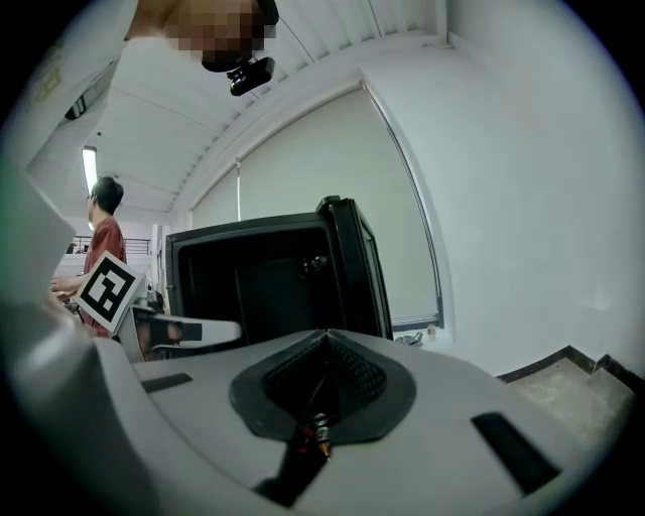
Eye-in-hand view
In camera coordinates, the spot at pixel 363,151 has a depth of one thousand five millimetres.
The 3D distance between the spot at pixel 290,174 and the spot at pixel 363,151 comes to six hundred seventy millimetres.
The vector from the spot at pixel 324,154 to the spot at pixel 427,273 has a length of one thousand two hundred one millimetres.
From the spot at pixel 339,121 to the spot at pixel 278,198 it is eight hundred ninety-five millimetres.
With the spot at pixel 324,154 set to zero depth, the spot at pixel 252,141 sits at three hundred sixty millimetres.
Weighing the spot at pixel 339,121 against the spot at pixel 427,273 for camera distance, the nearer is the spot at pixel 427,273.
From where the picture was taken, the spot at pixel 290,174 is about one thousand two hundred ninety millimetres away.
